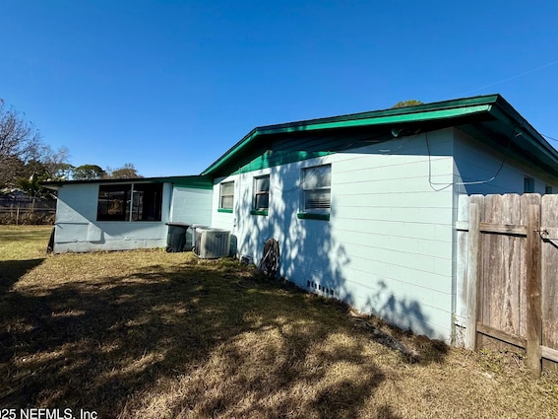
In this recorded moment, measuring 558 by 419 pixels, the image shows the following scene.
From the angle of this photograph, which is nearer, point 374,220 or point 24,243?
point 374,220

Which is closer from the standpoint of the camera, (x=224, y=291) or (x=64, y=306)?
(x=64, y=306)

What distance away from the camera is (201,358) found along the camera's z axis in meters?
3.16

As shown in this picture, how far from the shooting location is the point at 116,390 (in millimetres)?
2584

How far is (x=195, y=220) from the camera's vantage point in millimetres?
11860

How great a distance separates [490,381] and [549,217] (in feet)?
6.03

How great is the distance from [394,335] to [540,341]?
1.60 meters

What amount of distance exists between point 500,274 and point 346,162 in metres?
2.91

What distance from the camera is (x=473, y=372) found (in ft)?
9.60

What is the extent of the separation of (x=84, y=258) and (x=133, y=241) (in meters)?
2.09

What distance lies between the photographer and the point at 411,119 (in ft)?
12.1

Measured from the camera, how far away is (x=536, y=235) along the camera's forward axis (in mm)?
2802

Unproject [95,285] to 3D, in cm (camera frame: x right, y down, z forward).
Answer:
(-389, 160, 597)

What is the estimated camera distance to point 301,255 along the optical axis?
6.19 metres

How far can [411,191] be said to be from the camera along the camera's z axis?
392 cm

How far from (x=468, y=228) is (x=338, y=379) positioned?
96.6 inches

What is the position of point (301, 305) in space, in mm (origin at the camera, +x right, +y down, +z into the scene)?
(440, 1770, 5053)

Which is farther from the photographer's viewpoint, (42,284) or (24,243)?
(24,243)

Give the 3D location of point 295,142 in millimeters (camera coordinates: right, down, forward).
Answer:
(429, -1652, 6484)

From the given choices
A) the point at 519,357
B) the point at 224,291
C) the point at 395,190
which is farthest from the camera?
the point at 224,291

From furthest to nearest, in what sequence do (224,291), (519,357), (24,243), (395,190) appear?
(24,243) → (224,291) → (395,190) → (519,357)

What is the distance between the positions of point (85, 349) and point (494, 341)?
485 centimetres

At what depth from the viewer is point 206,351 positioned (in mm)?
3319
